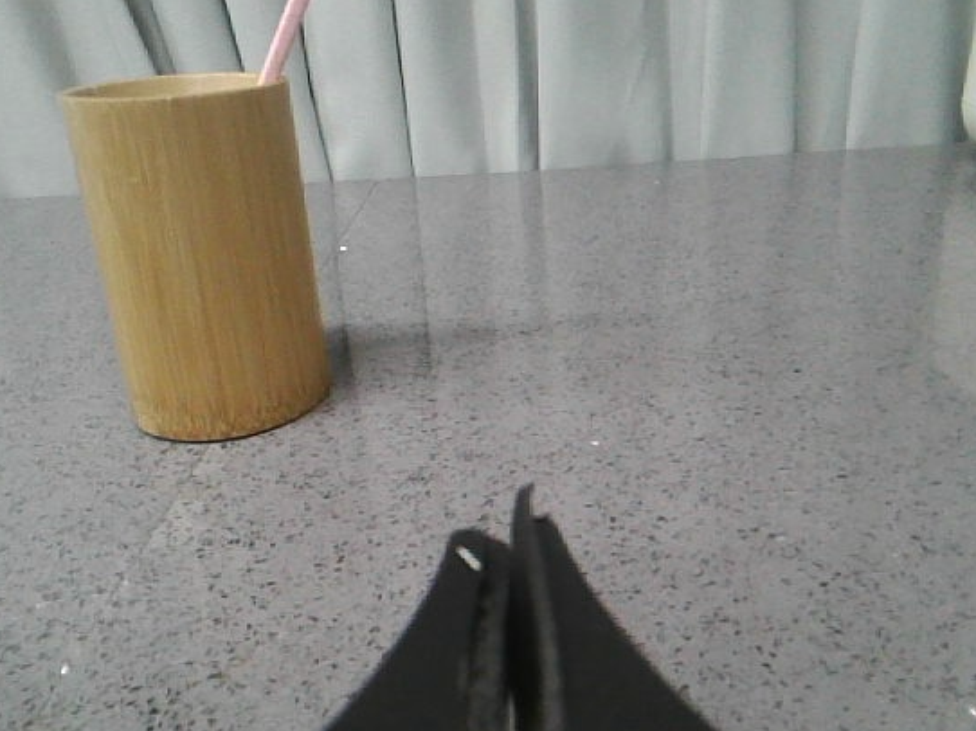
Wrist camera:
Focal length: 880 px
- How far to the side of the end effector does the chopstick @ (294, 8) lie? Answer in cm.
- 7.7 cm left, roughly.
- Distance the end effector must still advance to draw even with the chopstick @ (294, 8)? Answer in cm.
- 25.2 cm along the approach axis.
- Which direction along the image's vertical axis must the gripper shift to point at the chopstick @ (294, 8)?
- Up, in its own frame.
